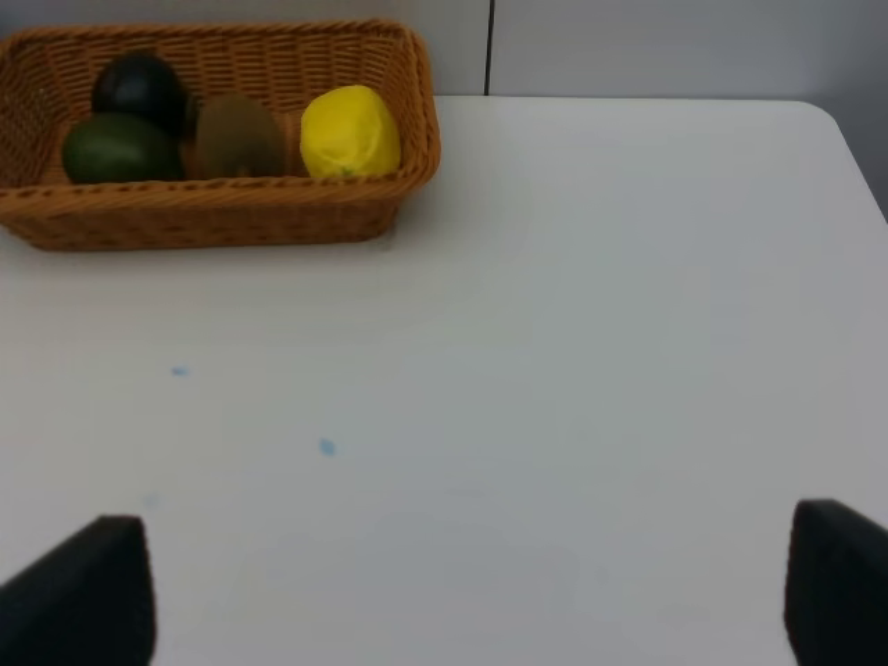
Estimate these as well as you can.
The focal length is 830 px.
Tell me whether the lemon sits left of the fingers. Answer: Yes
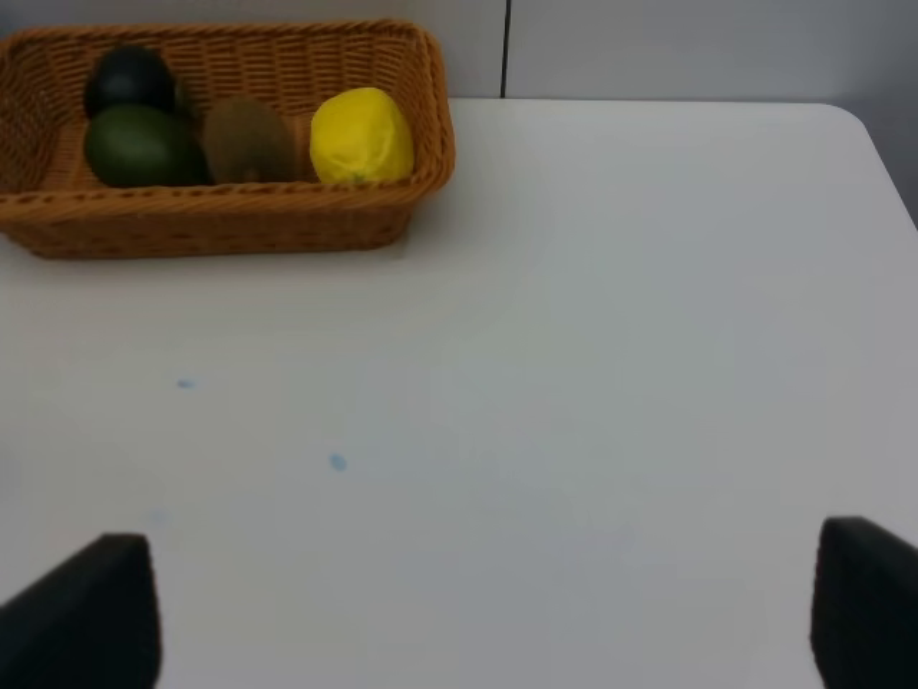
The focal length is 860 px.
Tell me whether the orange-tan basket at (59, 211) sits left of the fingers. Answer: Yes
